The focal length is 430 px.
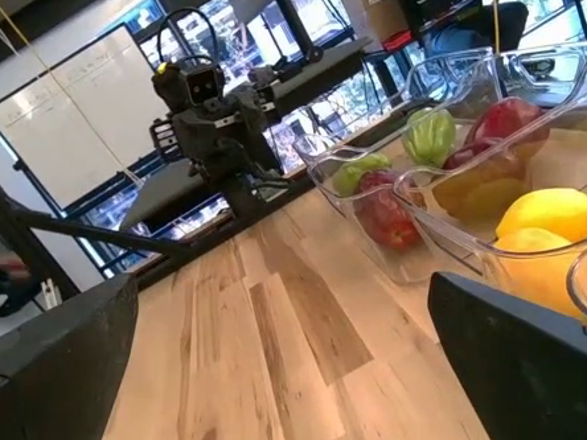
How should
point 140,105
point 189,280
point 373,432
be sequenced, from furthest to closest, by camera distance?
point 140,105 → point 189,280 → point 373,432

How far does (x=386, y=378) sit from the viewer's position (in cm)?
32.0

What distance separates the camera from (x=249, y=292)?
1.790ft

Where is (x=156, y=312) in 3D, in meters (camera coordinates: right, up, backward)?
(-0.209, -0.141, -0.639)

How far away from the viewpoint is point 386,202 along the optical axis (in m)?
0.426

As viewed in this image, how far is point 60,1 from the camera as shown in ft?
10.043

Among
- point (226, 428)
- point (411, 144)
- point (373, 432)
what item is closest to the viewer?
point (373, 432)

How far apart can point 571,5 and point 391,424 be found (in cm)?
397.1

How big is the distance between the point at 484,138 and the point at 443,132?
11.7cm

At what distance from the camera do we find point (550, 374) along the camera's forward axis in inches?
2.95

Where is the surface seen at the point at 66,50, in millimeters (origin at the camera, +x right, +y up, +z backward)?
(-1744, 1303, -3132)

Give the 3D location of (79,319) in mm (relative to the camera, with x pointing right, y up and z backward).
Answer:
(-39, -18, -75)

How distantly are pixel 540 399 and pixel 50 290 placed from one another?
78.4 centimetres

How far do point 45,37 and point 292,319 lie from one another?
11.705 ft

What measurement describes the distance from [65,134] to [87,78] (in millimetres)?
437

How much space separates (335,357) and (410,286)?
96mm

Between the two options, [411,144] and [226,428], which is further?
[411,144]

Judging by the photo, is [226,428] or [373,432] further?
[226,428]

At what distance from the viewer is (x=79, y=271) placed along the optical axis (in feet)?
10.976

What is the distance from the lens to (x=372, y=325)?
37.8cm

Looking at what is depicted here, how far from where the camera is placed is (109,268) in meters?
3.399

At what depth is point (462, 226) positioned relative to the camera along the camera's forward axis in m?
0.433

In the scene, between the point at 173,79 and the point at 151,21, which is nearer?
the point at 173,79
